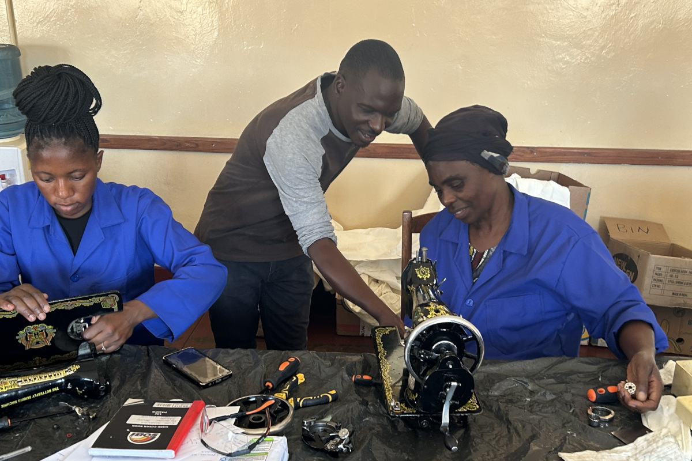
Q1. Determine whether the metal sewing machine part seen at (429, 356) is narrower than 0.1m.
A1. No.

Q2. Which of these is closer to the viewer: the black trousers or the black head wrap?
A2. Depth-wise, of the black trousers and the black head wrap, the nearer is the black head wrap.

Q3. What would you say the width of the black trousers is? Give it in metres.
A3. The black trousers measures 0.33m across.

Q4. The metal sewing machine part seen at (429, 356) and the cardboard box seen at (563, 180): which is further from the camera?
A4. Of the pair the metal sewing machine part seen at (429, 356) and the cardboard box seen at (563, 180), the one farther out is the cardboard box.

